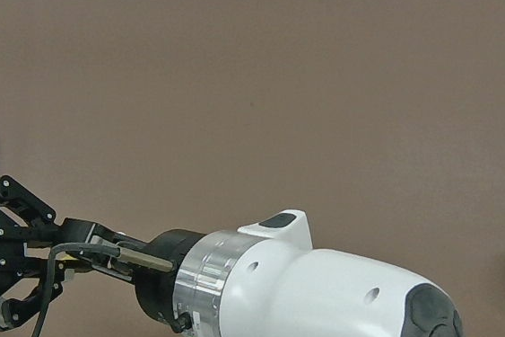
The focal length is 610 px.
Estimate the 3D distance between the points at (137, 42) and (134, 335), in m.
0.433
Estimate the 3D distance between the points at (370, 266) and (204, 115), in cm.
59.4
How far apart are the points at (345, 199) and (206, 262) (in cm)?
50.7
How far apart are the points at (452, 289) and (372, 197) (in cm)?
17.3
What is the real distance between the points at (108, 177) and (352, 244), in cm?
36.7
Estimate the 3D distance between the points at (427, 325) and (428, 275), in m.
0.570
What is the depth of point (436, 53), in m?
0.928
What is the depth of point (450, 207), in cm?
88.9
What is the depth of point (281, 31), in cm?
92.9
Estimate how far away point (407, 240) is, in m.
0.884
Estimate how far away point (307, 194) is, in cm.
89.1
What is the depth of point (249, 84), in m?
0.919
